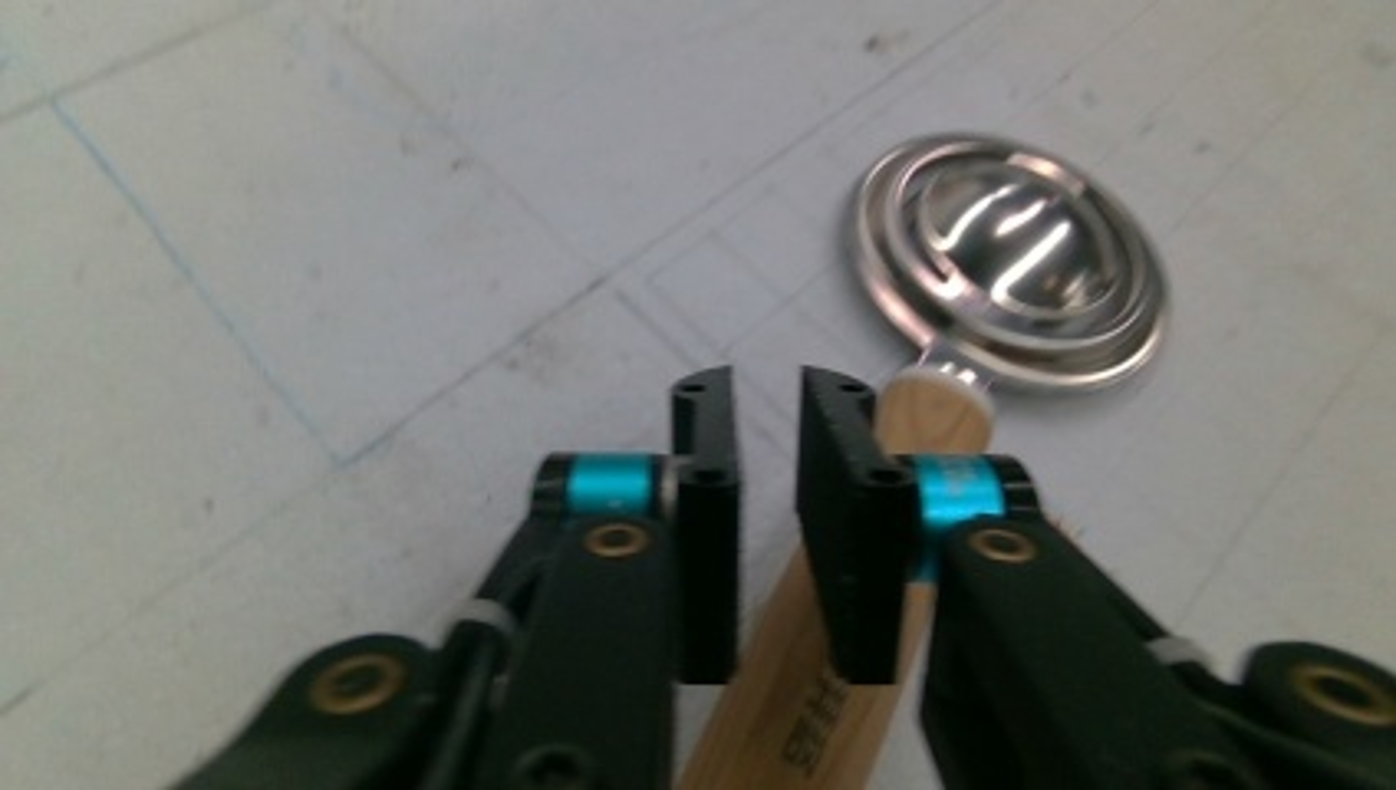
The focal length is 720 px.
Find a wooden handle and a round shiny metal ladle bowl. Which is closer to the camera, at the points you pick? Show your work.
Wooden handle: at (798, 725), depth ≈ 9.3 cm
Round shiny metal ladle bowl: at (1005, 255), depth ≈ 15.7 cm
Comparison: 9.3 < 15.7
Closer: wooden handle
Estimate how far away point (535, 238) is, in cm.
15.6
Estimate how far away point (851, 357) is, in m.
0.147
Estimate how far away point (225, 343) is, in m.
0.139
